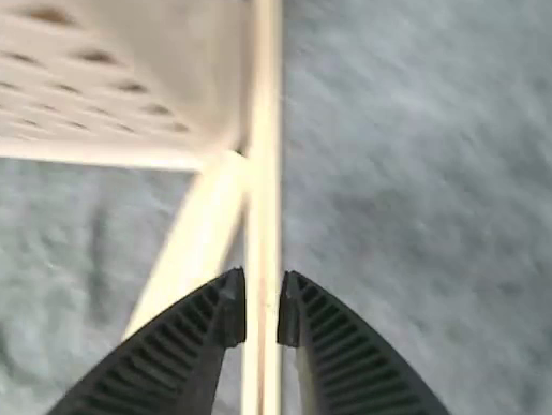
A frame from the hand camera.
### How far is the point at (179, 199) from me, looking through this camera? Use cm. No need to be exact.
19

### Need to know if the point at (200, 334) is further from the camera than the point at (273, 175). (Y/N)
N

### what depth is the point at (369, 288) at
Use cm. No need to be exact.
17

